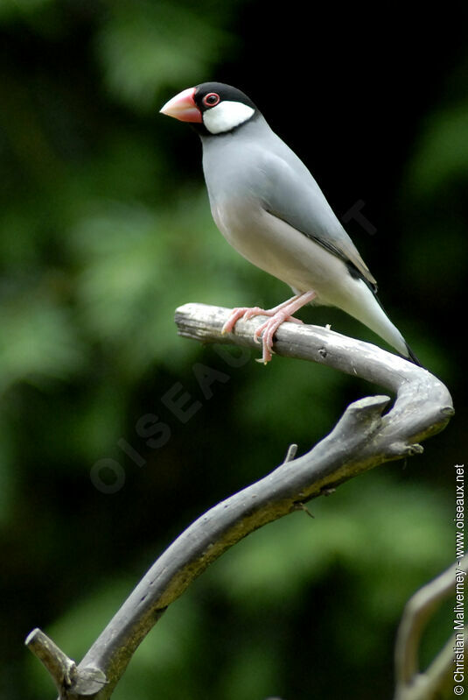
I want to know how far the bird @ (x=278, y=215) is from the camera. 54.4cm.
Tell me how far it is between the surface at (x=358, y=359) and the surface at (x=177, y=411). 27.5cm.
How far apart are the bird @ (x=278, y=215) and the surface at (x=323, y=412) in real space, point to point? 17.5cm.
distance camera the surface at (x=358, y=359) 45.3cm.
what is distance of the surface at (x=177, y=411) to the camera 71.6cm.
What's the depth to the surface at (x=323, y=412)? 69.0cm.
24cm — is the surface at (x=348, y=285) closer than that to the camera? No.
